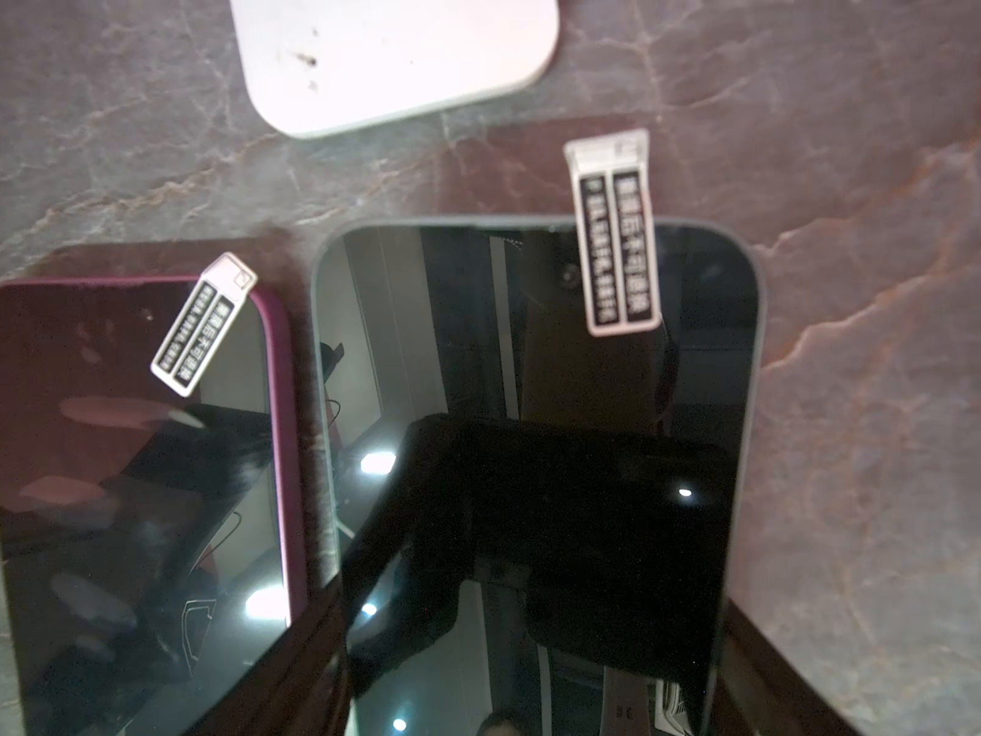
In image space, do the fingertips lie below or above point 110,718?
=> above
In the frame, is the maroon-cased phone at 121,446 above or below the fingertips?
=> above
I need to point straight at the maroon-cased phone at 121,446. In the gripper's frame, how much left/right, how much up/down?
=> left 89 mm, up 30 mm
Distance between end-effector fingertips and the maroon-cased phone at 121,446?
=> 95 mm
